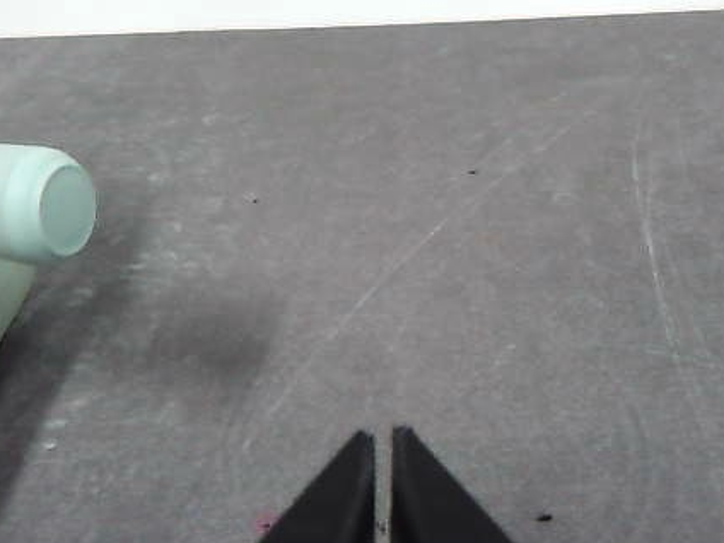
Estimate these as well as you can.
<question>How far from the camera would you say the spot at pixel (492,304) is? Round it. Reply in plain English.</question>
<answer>34 centimetres from the camera.</answer>
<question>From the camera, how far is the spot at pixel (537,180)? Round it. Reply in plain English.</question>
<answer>Around 44 centimetres.</answer>
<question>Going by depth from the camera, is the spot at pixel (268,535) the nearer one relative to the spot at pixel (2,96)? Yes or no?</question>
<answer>yes</answer>
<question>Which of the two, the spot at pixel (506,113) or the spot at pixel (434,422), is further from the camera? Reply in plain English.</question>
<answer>My answer is the spot at pixel (506,113).</answer>
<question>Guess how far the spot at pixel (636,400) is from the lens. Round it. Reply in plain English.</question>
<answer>I'd say 29 centimetres.</answer>
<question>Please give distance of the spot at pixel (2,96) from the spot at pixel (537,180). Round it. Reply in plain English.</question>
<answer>About 40 centimetres, straight-line.</answer>
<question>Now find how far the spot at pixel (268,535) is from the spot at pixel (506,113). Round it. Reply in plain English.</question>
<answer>Roughly 47 centimetres.</answer>
